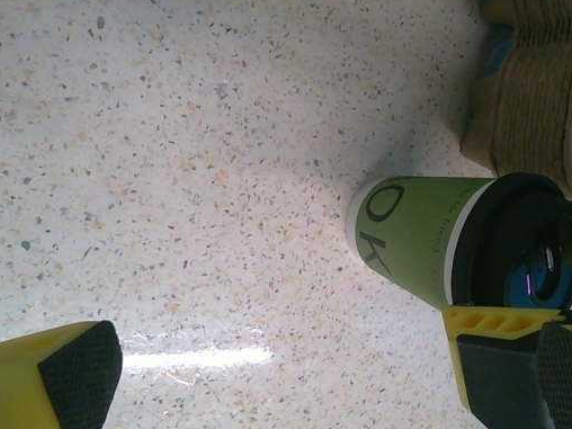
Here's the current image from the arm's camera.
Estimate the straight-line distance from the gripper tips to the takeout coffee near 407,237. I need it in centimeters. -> 14 centimetres.
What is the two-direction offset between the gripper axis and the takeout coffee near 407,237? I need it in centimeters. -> 4 centimetres right; 6 centimetres down.
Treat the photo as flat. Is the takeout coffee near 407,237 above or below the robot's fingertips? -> Above.
